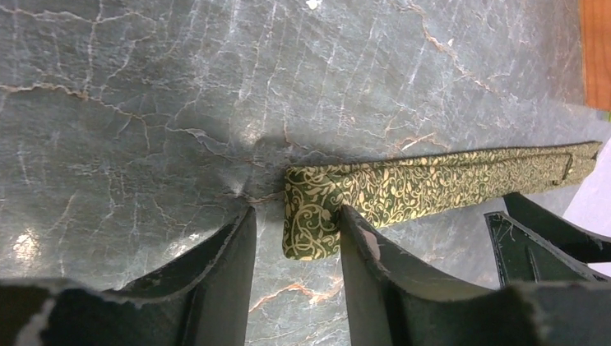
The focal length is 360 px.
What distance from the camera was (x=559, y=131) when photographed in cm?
42.5

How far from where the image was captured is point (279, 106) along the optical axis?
0.142m

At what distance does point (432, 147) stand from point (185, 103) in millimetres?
172

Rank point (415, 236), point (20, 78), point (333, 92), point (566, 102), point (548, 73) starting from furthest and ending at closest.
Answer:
point (566, 102) → point (548, 73) → point (415, 236) → point (333, 92) → point (20, 78)

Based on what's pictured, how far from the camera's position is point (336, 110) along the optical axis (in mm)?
164

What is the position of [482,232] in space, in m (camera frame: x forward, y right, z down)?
(0.381, 0.189, 0.063)

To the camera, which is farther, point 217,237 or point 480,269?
point 480,269

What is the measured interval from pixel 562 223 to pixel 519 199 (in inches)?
1.61

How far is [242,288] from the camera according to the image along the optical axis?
4.21 inches

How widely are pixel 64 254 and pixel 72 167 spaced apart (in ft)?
0.097

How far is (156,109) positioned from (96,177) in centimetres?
2.8

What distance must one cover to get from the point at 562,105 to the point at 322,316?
14.08 inches

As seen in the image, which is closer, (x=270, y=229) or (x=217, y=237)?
(x=217, y=237)

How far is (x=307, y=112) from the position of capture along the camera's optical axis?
0.500 ft

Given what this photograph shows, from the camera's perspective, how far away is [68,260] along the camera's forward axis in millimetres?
111

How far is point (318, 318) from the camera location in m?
0.227

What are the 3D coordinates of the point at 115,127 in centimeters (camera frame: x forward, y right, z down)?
(10.5, -5.7, -1.4)

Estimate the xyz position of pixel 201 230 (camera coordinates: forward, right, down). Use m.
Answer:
(0.140, -0.042, 0.023)

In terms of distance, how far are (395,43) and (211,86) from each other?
0.097 metres

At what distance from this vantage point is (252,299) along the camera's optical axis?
178mm

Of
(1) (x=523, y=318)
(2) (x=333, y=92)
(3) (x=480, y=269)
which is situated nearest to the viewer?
(1) (x=523, y=318)

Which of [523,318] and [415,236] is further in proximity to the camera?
[415,236]

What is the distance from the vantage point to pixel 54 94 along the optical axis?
0.302 feet
